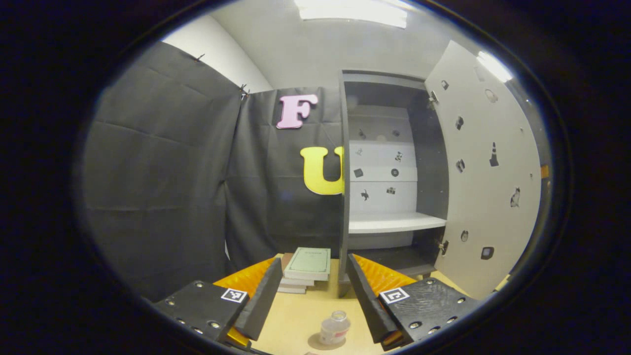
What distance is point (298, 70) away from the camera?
244.7 cm

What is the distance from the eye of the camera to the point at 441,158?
1.561 ft

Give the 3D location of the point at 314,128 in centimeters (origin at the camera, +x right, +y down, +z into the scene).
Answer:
(0.9, -42.7, 112.3)

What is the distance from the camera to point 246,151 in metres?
1.097

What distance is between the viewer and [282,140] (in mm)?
1119

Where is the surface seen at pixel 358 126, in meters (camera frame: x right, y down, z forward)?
(0.252, -0.330, 0.815)

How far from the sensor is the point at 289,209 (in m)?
1.021

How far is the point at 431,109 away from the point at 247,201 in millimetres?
1269

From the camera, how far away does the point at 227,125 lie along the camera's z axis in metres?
1.114

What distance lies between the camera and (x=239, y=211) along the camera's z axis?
105.7cm

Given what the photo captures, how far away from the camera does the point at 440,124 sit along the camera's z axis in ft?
1.411

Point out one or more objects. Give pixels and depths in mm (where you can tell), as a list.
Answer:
- round brown coaster (316, 342)
- small clear bottle (334, 328)
- dark cabinet (389, 177): 751 mm
- bare white shelf (394, 222): 510 mm

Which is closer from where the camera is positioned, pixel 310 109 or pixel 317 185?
pixel 317 185

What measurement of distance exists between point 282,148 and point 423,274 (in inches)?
46.01

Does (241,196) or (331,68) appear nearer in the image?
(241,196)

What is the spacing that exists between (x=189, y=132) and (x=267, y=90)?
0.888 meters

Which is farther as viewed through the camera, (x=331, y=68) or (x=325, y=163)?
(x=331, y=68)

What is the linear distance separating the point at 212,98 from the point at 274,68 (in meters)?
2.320
